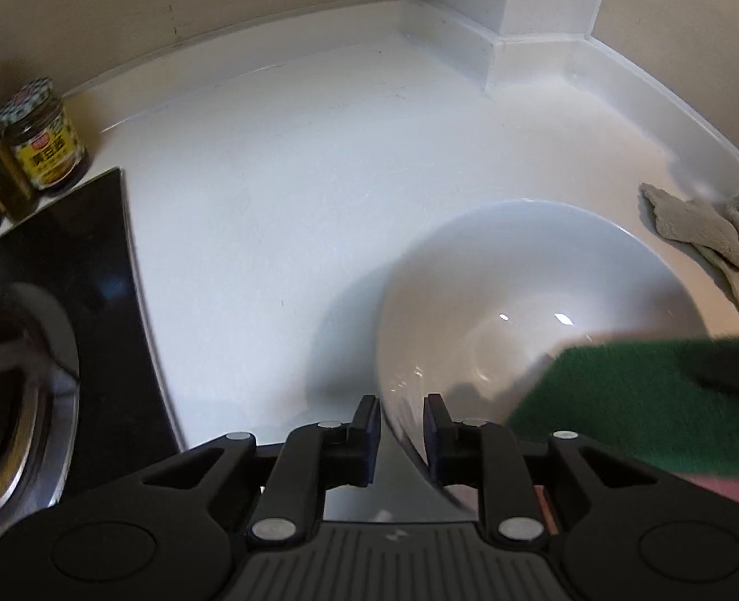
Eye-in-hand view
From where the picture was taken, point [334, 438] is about 10.1cm away.
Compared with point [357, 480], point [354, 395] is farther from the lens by 12.3cm.
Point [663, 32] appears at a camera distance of 28.9cm.
